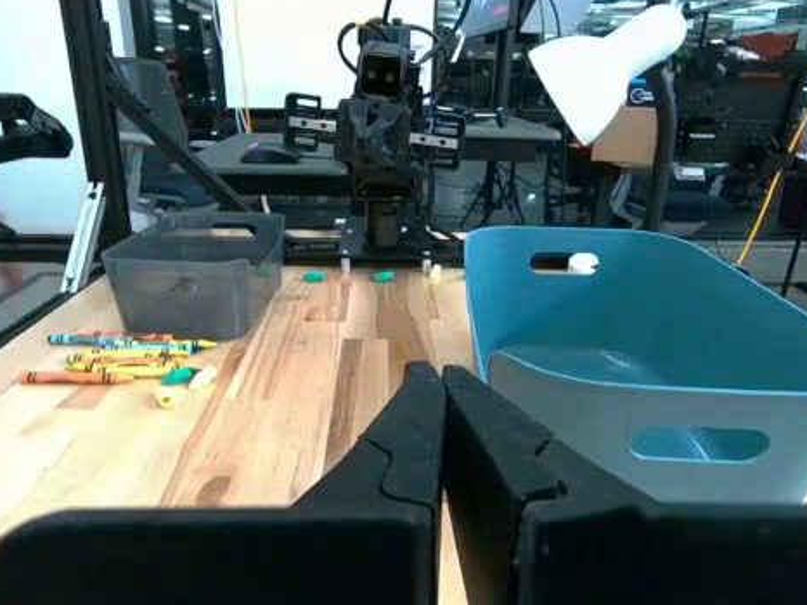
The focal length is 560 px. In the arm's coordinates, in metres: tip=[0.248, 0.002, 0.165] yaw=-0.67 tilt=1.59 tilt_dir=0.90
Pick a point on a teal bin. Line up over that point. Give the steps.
Teal bin: pixel (681, 373)
Going straight down, the gripper lands: below the image
Gap right in the image ≈ 0.221 m
Gap up in the image ≈ 0.299 m
Image right, in the arm's axes = (cos(yaw), sin(yaw)) = (cos(-0.67), sin(-0.67)) = (0.784, -0.621)
Image up, in the arm's axes = (-sin(yaw), cos(yaw)) = (0.621, 0.784)
Move = gap right × image right + gap up × image up = 0.221 × (0.784, -0.621) + 0.299 × (0.621, 0.784) = (0.359, 0.097) m
Target = tip + move = (0.248, 0.002) + (0.359, 0.097) = (0.607, 0.099) m
Length of the move = √(0.359² + 0.097²) = 0.372 m
Lined up already (within 0.02 m)? 0.372 ≥ 0.02, so no
